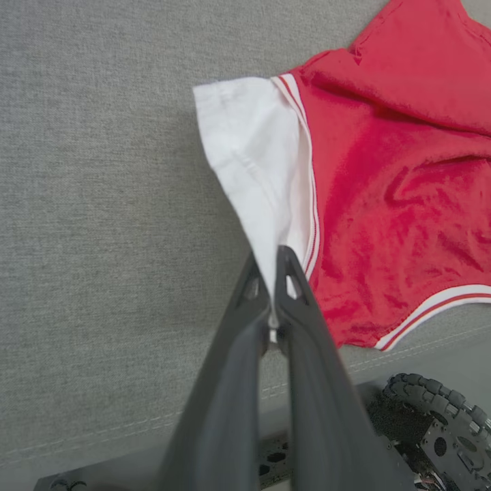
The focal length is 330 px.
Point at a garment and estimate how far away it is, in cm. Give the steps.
Position in the image: (425, 191)
Opposite edges: (346, 48), (460, 305)
Apparent size = √((460 − 346)² + (305 − 48)²) = 281 px
Actual size ≈ 21.0 cm
Distance from the camera = focal length × actual size ÷ apparent size = 330 × 21.0 ÷ 281 = 24.7 cm
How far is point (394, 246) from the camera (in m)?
0.231
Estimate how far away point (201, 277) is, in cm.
18.5
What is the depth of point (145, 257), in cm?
17.4
